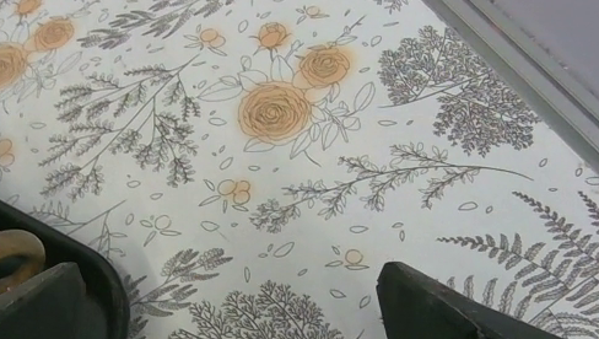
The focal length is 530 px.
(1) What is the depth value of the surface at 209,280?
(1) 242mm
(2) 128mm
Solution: (1) 242mm
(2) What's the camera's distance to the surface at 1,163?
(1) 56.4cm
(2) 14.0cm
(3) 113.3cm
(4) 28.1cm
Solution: (4) 28.1cm
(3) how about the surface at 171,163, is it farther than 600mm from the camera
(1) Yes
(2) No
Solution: (2) No
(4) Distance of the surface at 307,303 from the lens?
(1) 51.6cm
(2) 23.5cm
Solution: (2) 23.5cm
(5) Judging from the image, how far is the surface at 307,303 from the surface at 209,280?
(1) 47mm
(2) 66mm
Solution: (1) 47mm
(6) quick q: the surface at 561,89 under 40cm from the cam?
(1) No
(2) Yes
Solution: (2) Yes
